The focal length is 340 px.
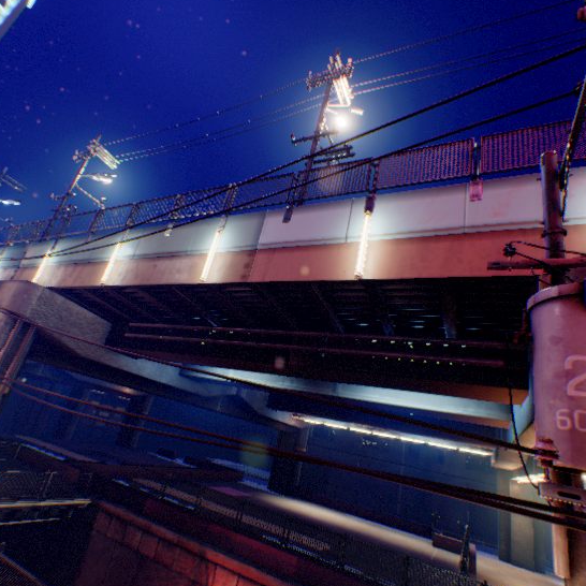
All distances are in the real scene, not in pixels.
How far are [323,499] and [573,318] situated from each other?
3753 centimetres

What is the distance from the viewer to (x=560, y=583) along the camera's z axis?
911 inches

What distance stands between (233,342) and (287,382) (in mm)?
5803

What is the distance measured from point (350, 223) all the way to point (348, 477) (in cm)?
4353

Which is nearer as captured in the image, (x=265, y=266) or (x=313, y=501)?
(x=265, y=266)

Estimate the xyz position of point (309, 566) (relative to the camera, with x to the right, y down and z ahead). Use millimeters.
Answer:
(665, 11076, 13357)

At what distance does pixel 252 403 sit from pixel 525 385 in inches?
893

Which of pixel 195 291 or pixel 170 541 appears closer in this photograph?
pixel 195 291

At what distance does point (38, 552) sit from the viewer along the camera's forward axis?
62.9 feet

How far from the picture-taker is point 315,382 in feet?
56.5

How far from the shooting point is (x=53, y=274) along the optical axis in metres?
15.4

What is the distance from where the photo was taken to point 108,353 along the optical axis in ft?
56.7

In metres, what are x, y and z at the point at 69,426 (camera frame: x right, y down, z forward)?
(-36.46, 21.83, 54.94)

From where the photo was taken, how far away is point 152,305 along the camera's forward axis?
48.1 feet

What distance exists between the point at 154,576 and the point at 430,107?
21125mm

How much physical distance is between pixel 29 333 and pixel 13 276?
14.3 ft

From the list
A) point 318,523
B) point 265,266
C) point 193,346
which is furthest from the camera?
point 318,523

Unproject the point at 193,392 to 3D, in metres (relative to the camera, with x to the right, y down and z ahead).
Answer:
(-6.57, 6.59, 22.39)

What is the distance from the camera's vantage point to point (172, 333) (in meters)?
15.4

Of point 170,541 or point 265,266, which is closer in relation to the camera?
point 265,266

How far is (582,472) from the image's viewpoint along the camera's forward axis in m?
3.09

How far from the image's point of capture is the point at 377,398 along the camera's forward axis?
15.6m

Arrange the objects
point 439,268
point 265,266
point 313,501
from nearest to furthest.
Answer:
point 439,268 < point 265,266 < point 313,501
